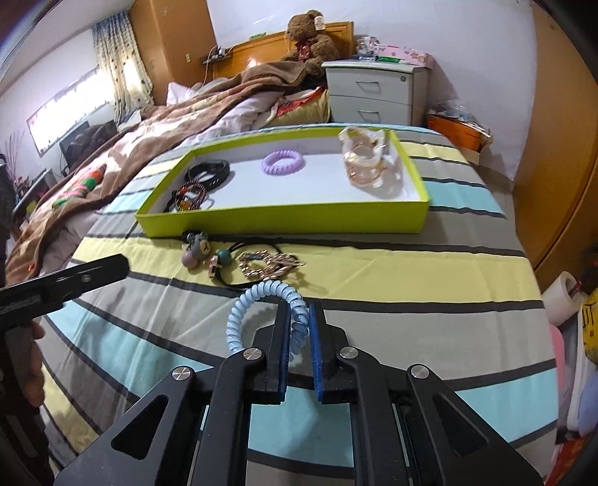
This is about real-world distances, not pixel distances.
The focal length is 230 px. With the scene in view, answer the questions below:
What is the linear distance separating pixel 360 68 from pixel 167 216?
0.949 m

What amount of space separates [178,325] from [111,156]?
113.2 cm

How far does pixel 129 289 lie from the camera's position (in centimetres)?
17.8

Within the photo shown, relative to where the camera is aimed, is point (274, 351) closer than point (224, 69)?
Yes

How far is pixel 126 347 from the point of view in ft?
0.455

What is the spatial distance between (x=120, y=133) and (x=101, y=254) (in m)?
1.871

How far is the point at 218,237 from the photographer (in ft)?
0.661

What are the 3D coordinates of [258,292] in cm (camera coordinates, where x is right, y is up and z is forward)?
(-2.5, -2.5, 14.1)

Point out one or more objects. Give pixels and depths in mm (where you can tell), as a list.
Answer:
- lilac spiral hair tie (283, 162)
- striped bedspread (392, 329): 127 mm
- gold-coloured chain hair clip (269, 263)
- shallow lime-green cardboard tray (284, 220): 178 mm
- pale blue spiral hair tie (262, 314)
- mauve ball (190, 259): 178 mm

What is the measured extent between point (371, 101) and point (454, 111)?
1.599ft

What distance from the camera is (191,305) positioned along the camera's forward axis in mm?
159

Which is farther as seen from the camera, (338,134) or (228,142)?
(228,142)

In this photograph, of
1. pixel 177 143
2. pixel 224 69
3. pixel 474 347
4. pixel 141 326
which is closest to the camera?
pixel 474 347

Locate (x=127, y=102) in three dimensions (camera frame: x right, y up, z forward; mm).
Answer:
(-1910, 1668, 1639)

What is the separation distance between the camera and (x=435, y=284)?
0.139 metres

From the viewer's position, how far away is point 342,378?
0.219 ft

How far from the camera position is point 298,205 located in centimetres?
16.4

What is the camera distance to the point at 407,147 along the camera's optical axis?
10.65 inches
